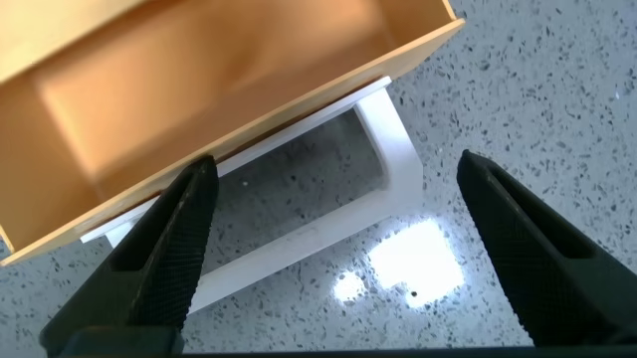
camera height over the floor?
Approximately 0.185 m.
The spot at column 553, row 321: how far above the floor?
Approximately 0.112 m.
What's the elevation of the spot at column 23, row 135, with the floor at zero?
Approximately 0.045 m.
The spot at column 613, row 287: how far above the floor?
Approximately 0.117 m.
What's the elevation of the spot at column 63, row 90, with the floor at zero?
Approximately 0.025 m.
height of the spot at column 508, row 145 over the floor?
Approximately 0.000 m.
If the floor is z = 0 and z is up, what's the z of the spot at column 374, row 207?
Approximately 0.039 m.
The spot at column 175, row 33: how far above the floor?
Approximately 0.021 m.
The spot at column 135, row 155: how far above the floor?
Approximately 0.020 m.
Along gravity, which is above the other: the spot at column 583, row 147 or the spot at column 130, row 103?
The spot at column 130, row 103.
